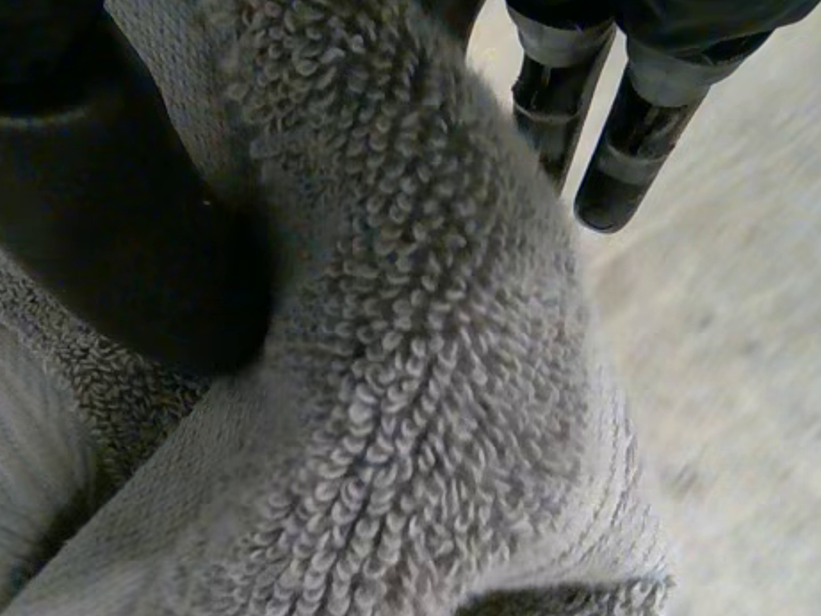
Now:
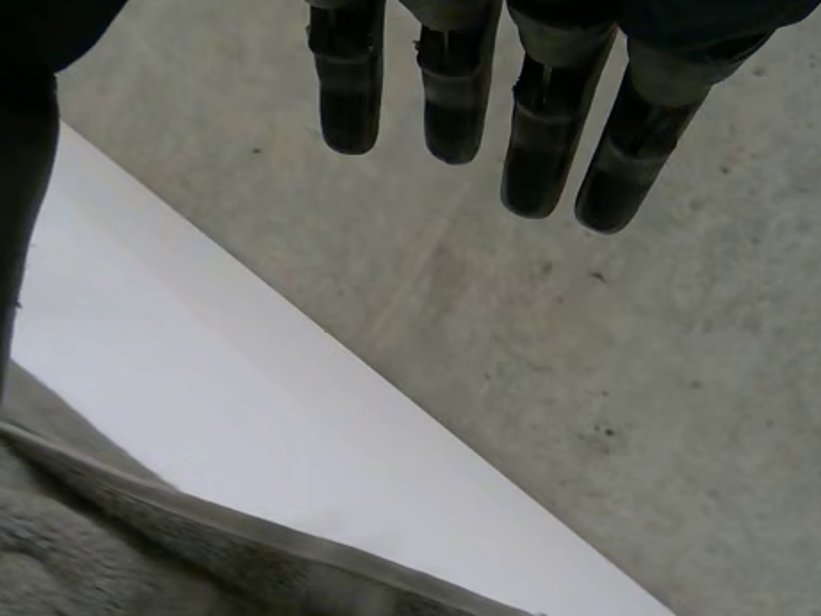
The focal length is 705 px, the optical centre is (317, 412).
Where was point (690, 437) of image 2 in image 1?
[758, 512]
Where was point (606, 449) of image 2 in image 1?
[682, 492]
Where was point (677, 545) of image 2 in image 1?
[703, 590]
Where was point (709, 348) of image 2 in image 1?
[814, 450]
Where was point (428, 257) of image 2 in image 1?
[605, 262]
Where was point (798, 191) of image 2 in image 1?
out of view
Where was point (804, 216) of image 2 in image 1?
out of view
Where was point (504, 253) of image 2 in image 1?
[675, 290]
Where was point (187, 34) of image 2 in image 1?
out of view
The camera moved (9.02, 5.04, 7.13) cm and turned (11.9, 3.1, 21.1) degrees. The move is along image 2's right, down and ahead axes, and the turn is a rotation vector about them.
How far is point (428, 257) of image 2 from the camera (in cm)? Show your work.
Match in image 1: (605, 262)
Lens distortion: small
With the camera's turn undone = (605, 262) rotated by (-11.9, -3.1, -21.1) degrees = (510, 328)
Shift in x = 510 − 428 = 82 px
Pixels from centre = 510 − 317 = 193 px
Depth = (focal length × move right − pixels from centre × move ahead) / shift = (705 × 9.02 − 193 × 7.13) / 82 = (6359.1 − 1376.09) / 82 = 4983.01 / 82 = 60.8 cm
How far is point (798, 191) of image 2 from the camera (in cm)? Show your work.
Match in image 1: out of view, so can't triangulate
Depth ≈ 45.5 cm
